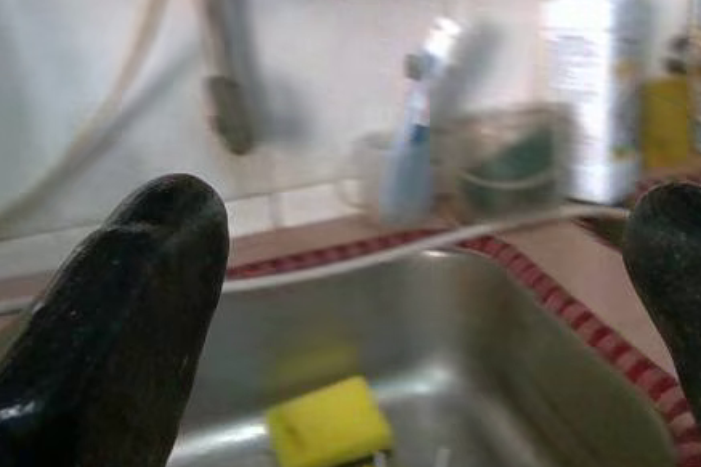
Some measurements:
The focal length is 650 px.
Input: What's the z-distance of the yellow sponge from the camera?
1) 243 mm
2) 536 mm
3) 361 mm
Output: 2)
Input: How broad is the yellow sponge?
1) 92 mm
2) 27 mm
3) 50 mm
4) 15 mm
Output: 1)
